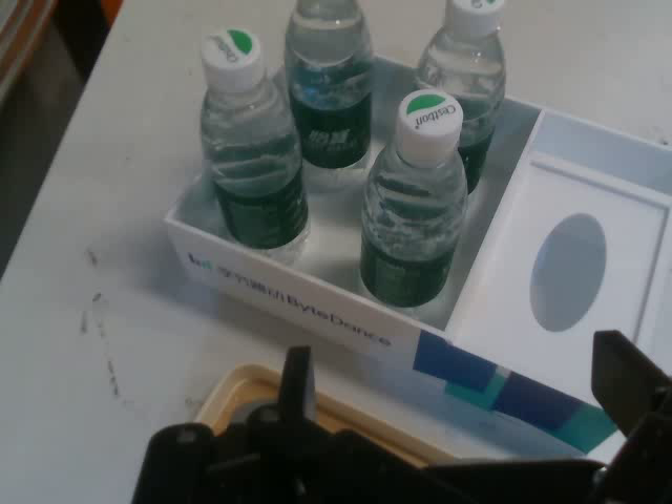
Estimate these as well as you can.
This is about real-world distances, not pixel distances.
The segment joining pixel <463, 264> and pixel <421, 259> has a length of 11.2 cm.
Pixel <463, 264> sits 47.3 cm from the camera.
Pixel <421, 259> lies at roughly 37.1 cm from the camera.
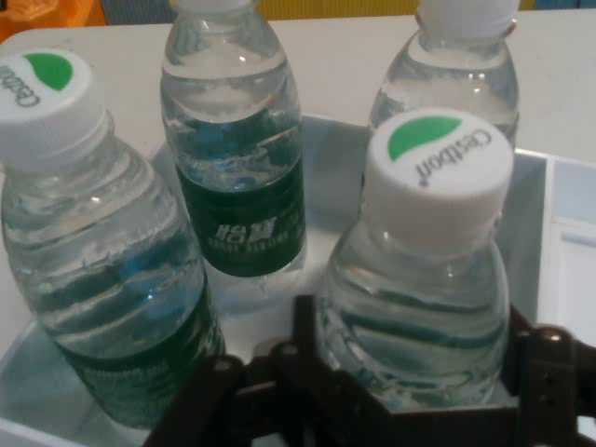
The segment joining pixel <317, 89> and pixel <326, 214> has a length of 14.1 cm.
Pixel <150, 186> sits 17.6 cm from the camera.
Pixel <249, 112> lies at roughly 22.0 cm from the camera.
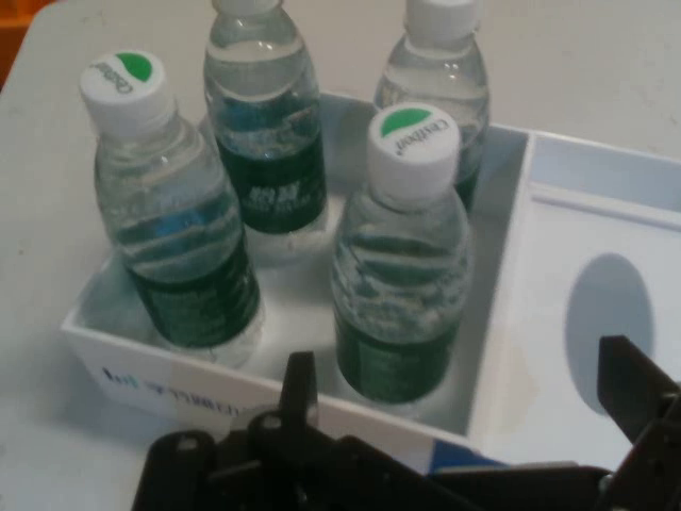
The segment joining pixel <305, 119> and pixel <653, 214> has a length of 18.7 cm.
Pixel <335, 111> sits 40.9 cm from the camera.
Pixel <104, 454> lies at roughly 34.5 cm from the camera.
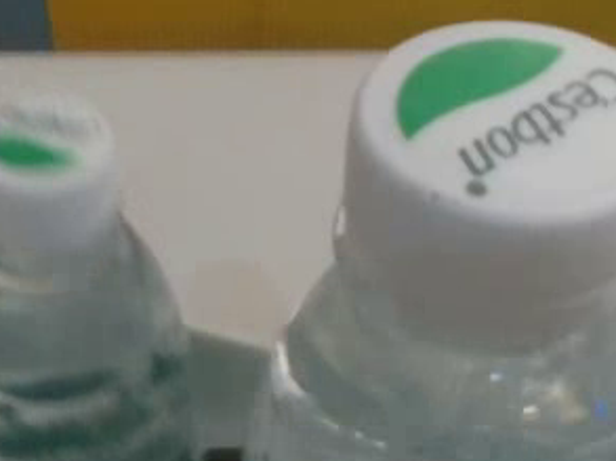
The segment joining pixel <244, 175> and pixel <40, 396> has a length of 27.3 cm.
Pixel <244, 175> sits 54.4 cm from the camera.
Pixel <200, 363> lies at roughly 38.1 cm from the camera.
